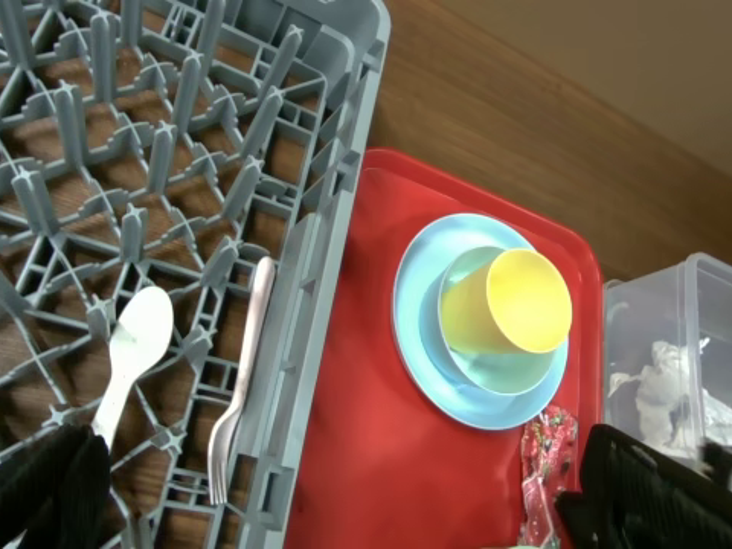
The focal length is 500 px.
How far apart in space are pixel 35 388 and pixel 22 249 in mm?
85

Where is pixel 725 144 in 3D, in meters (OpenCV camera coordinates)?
(0.455, -0.166, 0.642)

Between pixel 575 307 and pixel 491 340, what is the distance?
0.196 meters

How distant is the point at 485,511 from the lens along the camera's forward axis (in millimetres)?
396

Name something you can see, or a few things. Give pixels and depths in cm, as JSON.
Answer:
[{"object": "yellow cup", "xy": [528, 298], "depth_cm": 35.3}, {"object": "white spoon", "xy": [133, 359], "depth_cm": 27.9}, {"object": "red wrapper", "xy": [551, 459], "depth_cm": 43.7}]

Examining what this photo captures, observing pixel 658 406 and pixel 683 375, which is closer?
pixel 683 375

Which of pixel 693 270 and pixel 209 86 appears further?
pixel 693 270

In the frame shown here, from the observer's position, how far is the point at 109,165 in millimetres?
332

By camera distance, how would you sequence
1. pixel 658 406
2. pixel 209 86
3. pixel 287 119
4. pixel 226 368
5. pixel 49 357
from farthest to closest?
pixel 658 406 > pixel 287 119 > pixel 209 86 > pixel 226 368 > pixel 49 357

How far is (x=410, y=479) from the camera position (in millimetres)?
375

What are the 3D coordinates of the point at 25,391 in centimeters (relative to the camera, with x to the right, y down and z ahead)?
(-20.1, 6.9, 28.0)

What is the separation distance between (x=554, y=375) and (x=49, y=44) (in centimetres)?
46.9

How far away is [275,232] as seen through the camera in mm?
377

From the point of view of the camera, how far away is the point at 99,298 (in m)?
0.307

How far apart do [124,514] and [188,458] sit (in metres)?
0.046

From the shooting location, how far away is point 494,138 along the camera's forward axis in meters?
0.514

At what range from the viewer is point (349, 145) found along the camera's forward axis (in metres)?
0.310

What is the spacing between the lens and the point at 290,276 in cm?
32.6
